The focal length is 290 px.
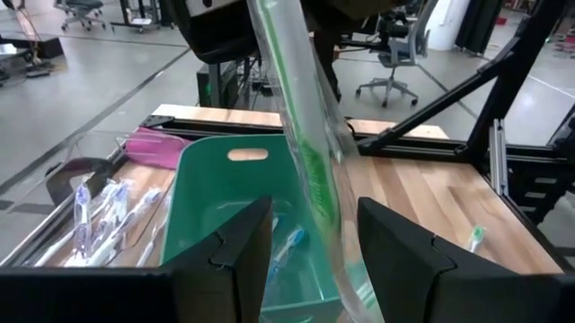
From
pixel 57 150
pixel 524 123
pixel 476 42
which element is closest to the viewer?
pixel 57 150

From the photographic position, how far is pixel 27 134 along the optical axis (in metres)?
2.229

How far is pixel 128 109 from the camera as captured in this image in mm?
2679

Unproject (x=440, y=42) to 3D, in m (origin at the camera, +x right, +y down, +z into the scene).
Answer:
(2.463, -1.983, 4.696)

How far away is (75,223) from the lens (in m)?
0.405

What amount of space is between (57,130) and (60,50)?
2.173m

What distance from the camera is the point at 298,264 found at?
39.9 centimetres

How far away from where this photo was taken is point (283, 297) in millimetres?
359

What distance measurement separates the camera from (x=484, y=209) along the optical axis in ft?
1.755

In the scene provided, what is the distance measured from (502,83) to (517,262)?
0.338m

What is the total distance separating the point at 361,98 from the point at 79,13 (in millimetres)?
4697

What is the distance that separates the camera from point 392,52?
10.395 feet

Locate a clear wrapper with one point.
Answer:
(309, 161)

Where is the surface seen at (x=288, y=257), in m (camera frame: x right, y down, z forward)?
(-0.001, 0.130, 0.404)

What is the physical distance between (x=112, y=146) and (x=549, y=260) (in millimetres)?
763

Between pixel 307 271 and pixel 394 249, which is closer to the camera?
pixel 394 249

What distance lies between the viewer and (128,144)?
0.581m

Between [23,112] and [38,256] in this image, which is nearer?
[38,256]
